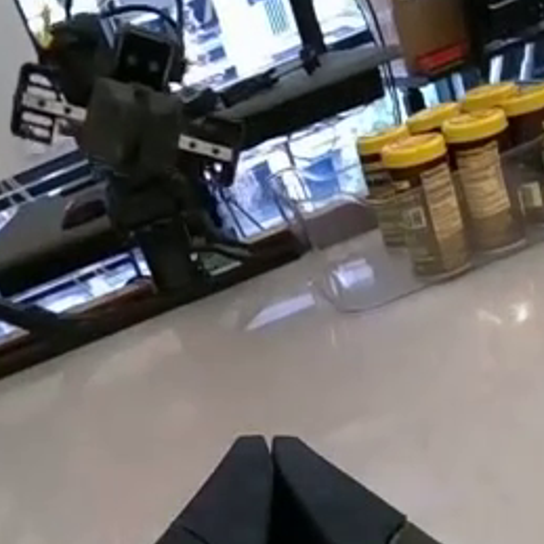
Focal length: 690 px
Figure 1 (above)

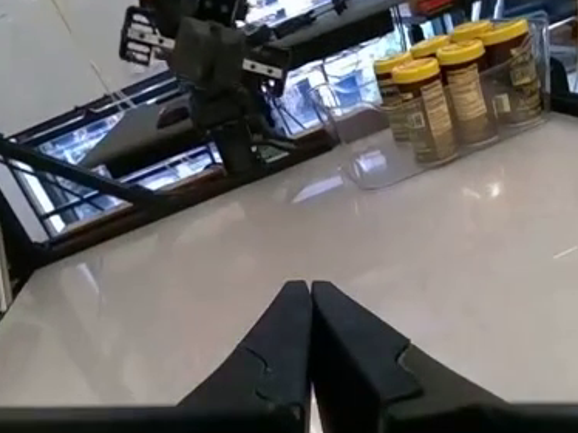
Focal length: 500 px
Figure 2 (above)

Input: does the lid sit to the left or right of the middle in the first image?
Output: right
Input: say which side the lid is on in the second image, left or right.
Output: right
